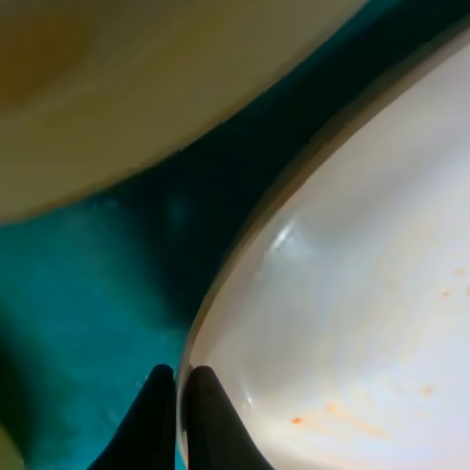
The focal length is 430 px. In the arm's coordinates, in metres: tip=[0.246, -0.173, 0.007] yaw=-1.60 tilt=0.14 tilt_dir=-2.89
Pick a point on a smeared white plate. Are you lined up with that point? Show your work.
Smeared white plate: pixel (415, 261)
Where the gripper would land: (176, 335)
Offset right in the image ≈ 0.054 m
Offset up in the image ≈ 0.023 m
Image right, in the arm's axes = (cos(yaw), sin(yaw)) = (cos(-1.60), sin(-1.60)) = (-0.029, -1.000)
Image up, in the arm's axes = (-sin(yaw), cos(yaw)) = (1.000, -0.029)
Move = offset right · image right + offset up · image up = 0.054 · (-0.029, -1.000) + 0.023 · (1.000, -0.029) = (0.021, -0.055) m
Target = tip + move = (0.246, -0.173) + (0.021, -0.055) = (0.267, -0.228) m
Length of the move = √(0.021² + (-0.055)²) = 0.059 m
Lined up (within 0.02 m)? 0.059 ≥ 0.02, so no
